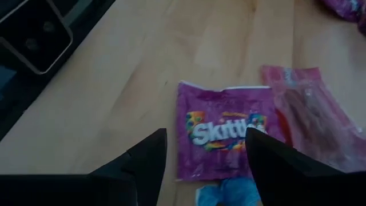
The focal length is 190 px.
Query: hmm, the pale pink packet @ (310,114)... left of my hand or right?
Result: To grasp the pale pink packet @ (310,114), the jaws have to slide right.
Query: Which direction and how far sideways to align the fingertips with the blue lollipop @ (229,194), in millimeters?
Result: With respect to the gripper tips, the lateral displacement of the blue lollipop @ (229,194) is 17mm to the right.
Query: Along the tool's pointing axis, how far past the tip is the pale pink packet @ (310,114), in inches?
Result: The fingertips would draw level with the pale pink packet @ (310,114) after a forward move of 1.8in.
